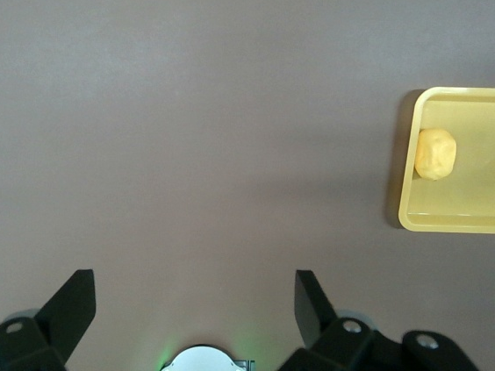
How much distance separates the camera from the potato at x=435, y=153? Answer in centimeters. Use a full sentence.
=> Seen from the camera, the potato at x=435, y=153 lies at a depth of 57.3 cm.
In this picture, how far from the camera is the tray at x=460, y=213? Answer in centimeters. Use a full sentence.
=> The distance from the camera to the tray at x=460, y=213 is 64.1 cm.
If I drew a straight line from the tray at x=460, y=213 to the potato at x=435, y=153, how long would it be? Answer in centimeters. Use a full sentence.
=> The direct distance between the tray at x=460, y=213 and the potato at x=435, y=153 works out to 16.1 cm.
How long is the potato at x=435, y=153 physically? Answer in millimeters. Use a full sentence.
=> The estimate for the length of the potato at x=435, y=153 is 89 mm.
